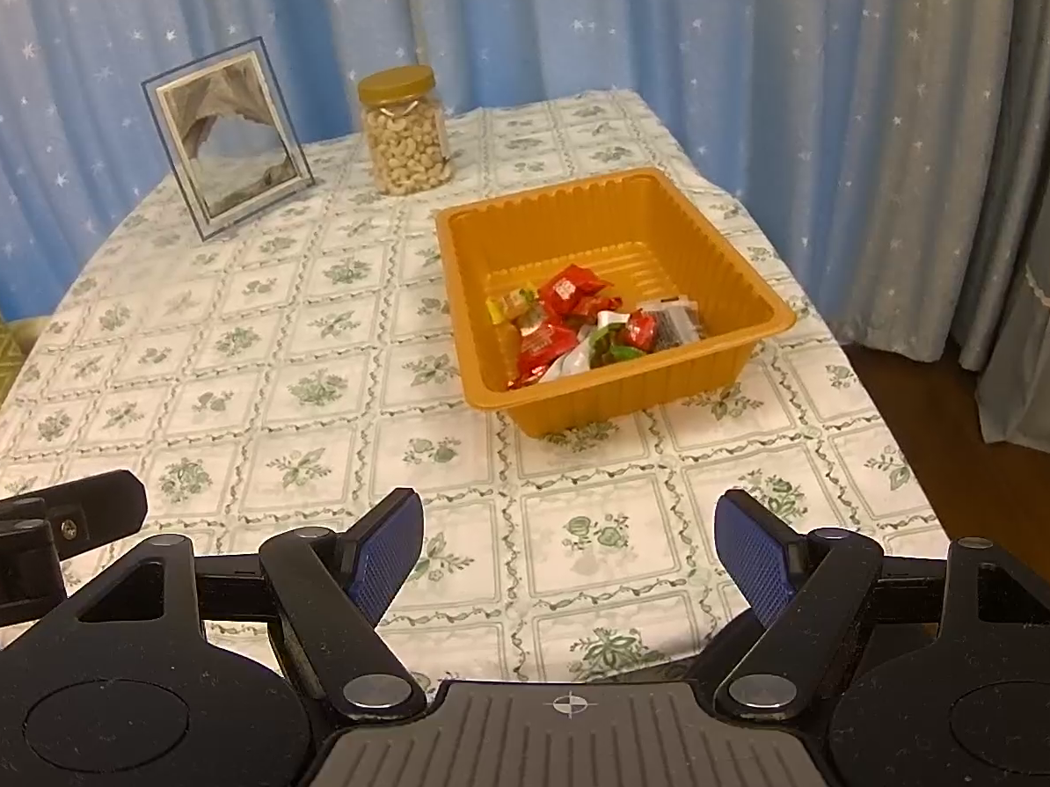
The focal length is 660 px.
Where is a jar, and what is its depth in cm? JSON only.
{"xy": [402, 114], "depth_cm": 71.7}
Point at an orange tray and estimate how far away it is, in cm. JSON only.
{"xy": [626, 225], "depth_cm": 61.6}
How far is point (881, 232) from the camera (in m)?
1.37
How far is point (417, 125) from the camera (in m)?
0.73
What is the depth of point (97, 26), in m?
0.81
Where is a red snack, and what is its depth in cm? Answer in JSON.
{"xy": [572, 285], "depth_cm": 53.0}
